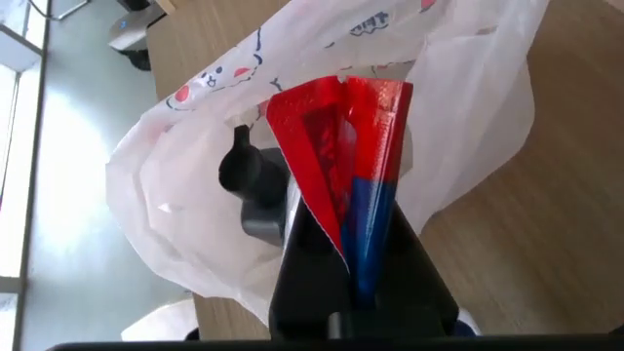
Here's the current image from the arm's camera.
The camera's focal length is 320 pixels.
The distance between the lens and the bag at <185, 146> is 26.5 centimetres.
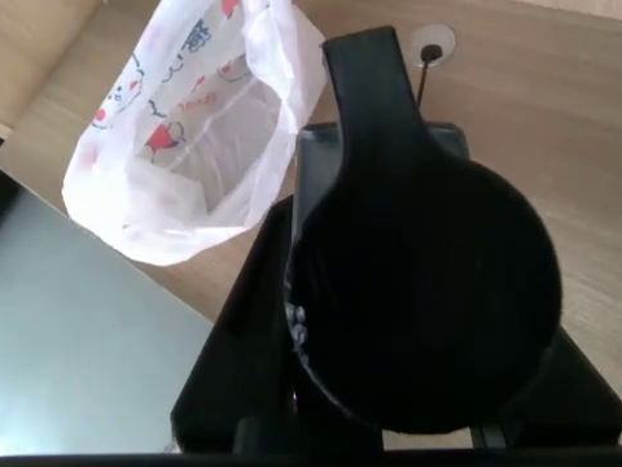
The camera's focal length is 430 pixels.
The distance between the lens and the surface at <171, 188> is 51.5 centimetres.
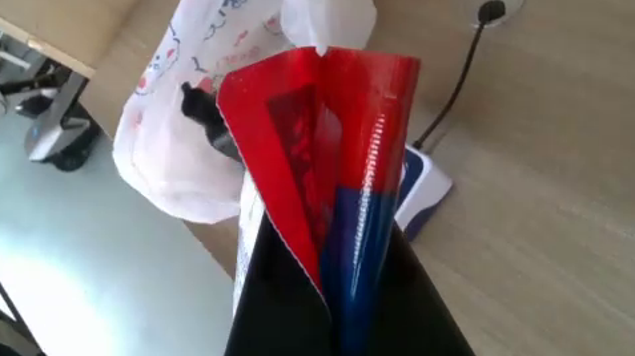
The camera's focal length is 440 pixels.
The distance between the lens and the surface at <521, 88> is 40.3 centimetres.
